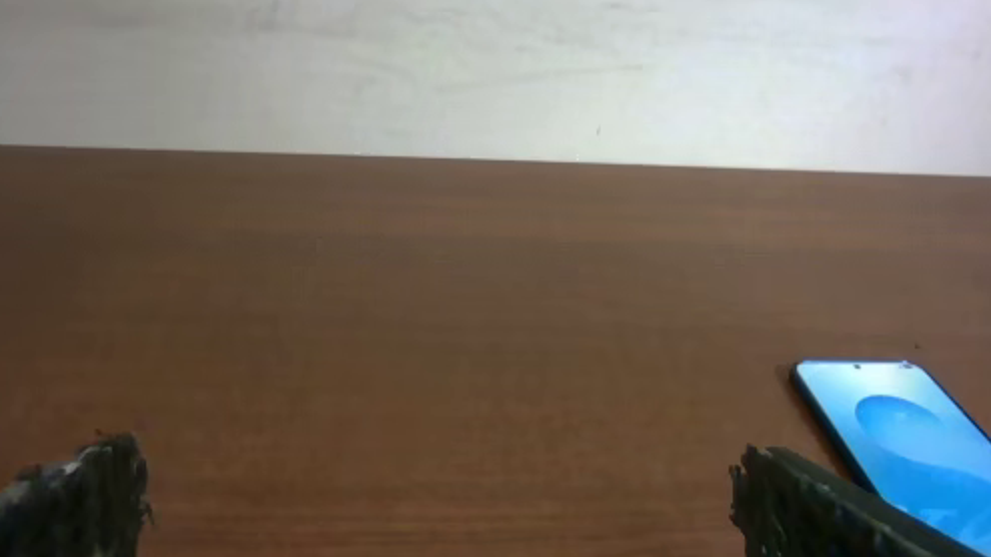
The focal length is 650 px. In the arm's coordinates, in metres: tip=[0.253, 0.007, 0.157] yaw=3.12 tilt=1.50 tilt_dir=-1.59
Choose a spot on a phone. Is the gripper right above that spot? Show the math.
Phone: pixel (923, 457)
Spot straight below the gripper: below the image
Gap right in the image ≈ 0.232 m
Gap up in the image ≈ 0.154 m
Image right, in the arm's axes = (cos(yaw), sin(yaw)) = (cos(3.12), sin(3.12)) = (-1.000, 0.022)
Image up, in the arm's axes = (-sin(yaw), cos(yaw)) = (-0.022, -1.000)
Move = gap right · image right + gap up · image up = 0.232 · (-1.000, 0.022) + 0.154 · (-0.022, -1.000) = (-0.235, -0.149) m
New position = tip + move = (0.253, 0.007) + (-0.235, -0.149) = (0.018, -0.142) m
Distance to move = √((-0.235)² + (-0.149)²) = 0.278 m
Lined up (within 0.02 m)? 0.278 ≥ 0.02, so no
